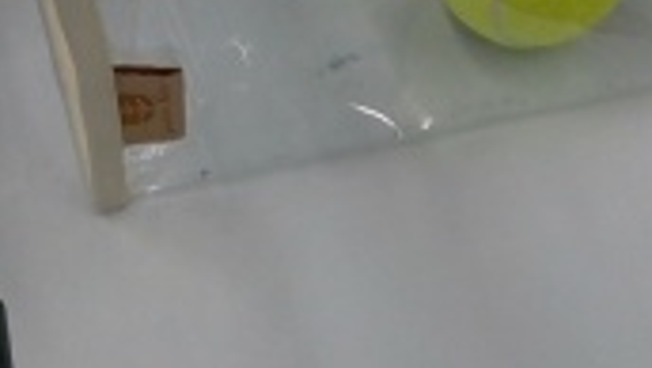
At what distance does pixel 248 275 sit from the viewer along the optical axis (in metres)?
0.248

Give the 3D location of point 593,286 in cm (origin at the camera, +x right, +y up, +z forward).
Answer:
(8.3, -3.2, 25.3)

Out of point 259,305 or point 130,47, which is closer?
point 259,305

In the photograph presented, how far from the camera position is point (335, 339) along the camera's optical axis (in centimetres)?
23.9

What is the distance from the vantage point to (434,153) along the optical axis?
0.274m

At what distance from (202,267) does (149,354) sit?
0.102 ft

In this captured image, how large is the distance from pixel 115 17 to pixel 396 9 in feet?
0.322

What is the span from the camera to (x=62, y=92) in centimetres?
26.6

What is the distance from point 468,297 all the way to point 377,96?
3.05 inches

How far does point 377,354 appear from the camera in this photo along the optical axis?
0.238m

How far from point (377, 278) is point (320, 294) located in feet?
0.060

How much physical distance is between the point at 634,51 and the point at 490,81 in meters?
0.057

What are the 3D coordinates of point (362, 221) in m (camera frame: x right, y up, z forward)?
(0.012, -0.012, 0.259)

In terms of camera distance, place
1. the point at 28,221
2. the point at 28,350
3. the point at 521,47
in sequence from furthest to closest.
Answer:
the point at 521,47 > the point at 28,221 > the point at 28,350

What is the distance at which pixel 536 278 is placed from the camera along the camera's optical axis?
25.3cm

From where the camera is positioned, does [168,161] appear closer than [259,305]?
No

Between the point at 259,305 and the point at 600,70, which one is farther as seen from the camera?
the point at 600,70

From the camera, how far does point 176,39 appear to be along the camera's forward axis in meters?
0.291

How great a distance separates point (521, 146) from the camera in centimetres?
27.8

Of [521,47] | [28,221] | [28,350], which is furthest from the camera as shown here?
[521,47]

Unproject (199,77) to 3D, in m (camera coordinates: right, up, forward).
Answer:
(-0.042, 0.035, 0.283)

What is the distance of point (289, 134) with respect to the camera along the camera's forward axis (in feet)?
0.900
